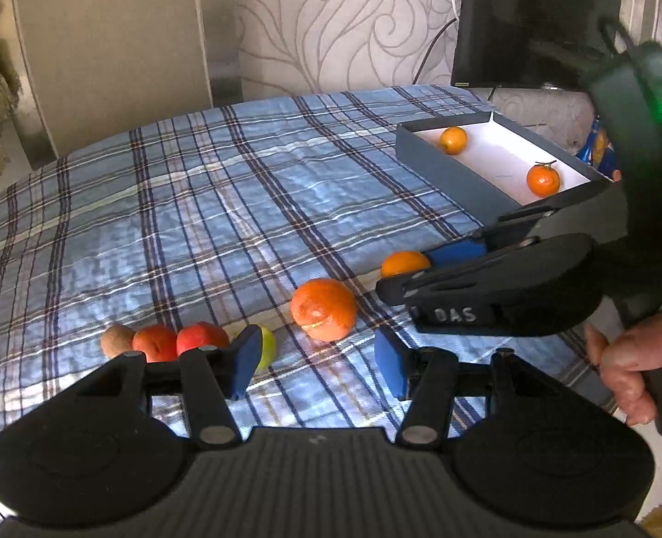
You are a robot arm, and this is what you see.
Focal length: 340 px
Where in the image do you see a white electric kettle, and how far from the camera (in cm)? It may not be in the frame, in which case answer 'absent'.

absent

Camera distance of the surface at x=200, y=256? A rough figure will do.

About 26 centimetres.

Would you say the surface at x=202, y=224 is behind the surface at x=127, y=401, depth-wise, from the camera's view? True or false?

True.

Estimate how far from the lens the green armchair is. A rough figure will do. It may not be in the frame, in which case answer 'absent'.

absent

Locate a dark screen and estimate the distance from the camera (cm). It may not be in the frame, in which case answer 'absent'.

x=535, y=20, 58 centimetres

